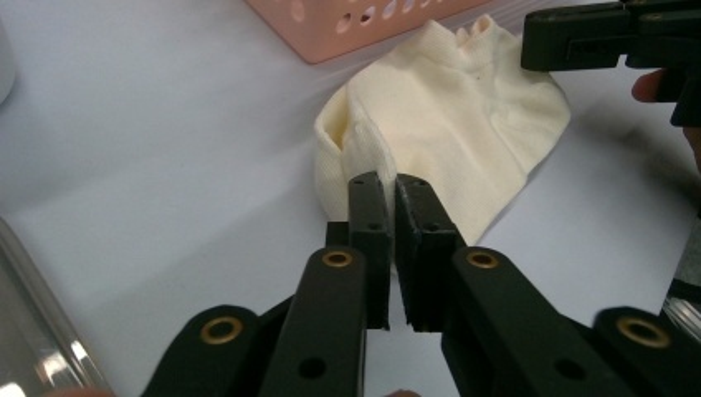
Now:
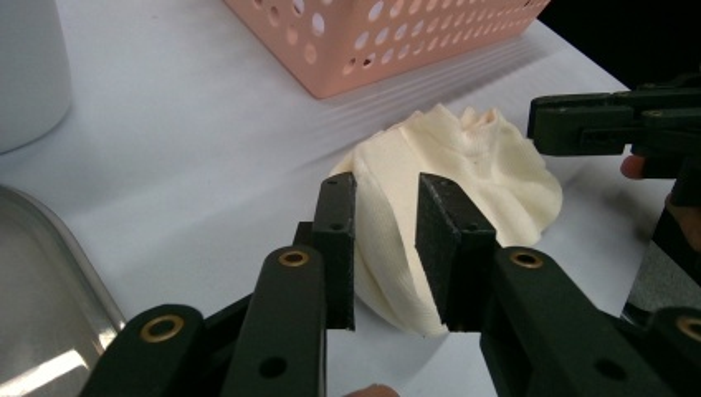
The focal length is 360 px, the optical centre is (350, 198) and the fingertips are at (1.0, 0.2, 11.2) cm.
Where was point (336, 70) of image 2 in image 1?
[329, 28]
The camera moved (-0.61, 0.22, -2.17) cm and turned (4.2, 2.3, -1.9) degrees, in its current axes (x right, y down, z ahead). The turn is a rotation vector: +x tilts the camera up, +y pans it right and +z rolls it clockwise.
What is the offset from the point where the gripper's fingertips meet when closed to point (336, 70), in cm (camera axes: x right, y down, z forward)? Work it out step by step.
In image 1: (329, 28)
Lens distortion: small
Corrected for the turn = (329, 28) rotated by (-4.2, -2.3, 1.9) degrees = (320, 58)
Shift in x = 320 - 336 = -16 px
Pixels from centre = 320 - 350 = -30 px
Depth = (focal length * move right - pixels from centre * move ahead) / shift = (360 * (-0.61) - (-30) * (-2.17)) / (-16) = (-219.6 - 65.1) / (-16) = -284.7 / (-16) = 17.8 cm
Right of the camera = (x - centre x) * depth / focal length = (336 - 350) * 17.8 / 360 = -0.7 cm
Down from the camera = (y - centre y) * depth / focal length = (70 - 198) * 17.8 / 360 = -6.3 cm
Offset = (right, down, depth) - fingertips = (-0.7, -6.3, 17.8) - (1.0, 0.2, 11.2) = (-1.7, -6.5, 6.6) cm
Between the fingers? no
